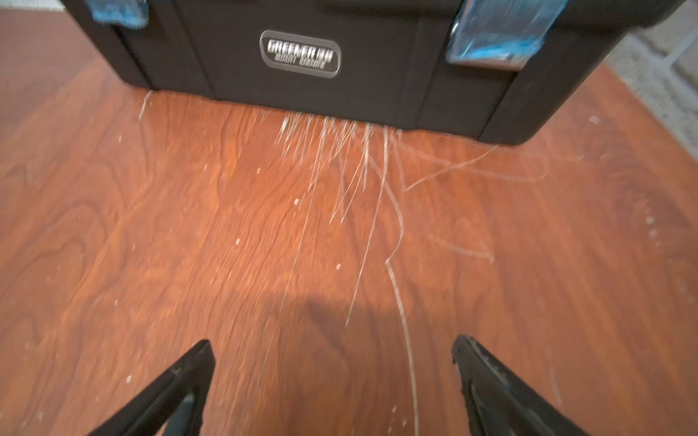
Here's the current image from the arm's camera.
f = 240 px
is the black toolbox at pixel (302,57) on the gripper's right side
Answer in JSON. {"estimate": false}
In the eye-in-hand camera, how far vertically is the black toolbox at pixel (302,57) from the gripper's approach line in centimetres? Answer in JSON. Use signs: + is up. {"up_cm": 10.5}
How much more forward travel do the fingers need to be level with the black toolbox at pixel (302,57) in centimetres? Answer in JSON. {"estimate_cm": 14.6}
